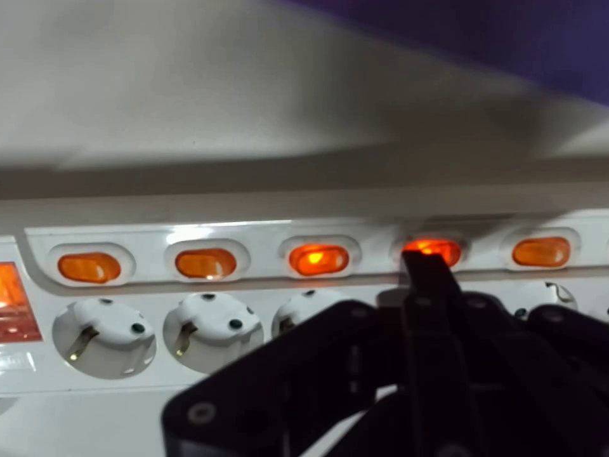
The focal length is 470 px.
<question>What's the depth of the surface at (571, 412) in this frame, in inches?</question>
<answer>3.0 inches</answer>
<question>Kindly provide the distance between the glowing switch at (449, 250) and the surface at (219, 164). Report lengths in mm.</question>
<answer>99 millimeters</answer>
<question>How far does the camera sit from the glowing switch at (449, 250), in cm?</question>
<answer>16.6 centimeters</answer>
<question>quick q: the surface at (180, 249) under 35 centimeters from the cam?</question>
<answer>yes</answer>
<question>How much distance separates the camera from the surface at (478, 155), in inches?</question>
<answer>7.6 inches</answer>
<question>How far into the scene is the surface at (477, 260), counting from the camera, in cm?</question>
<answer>16.8 centimeters</answer>
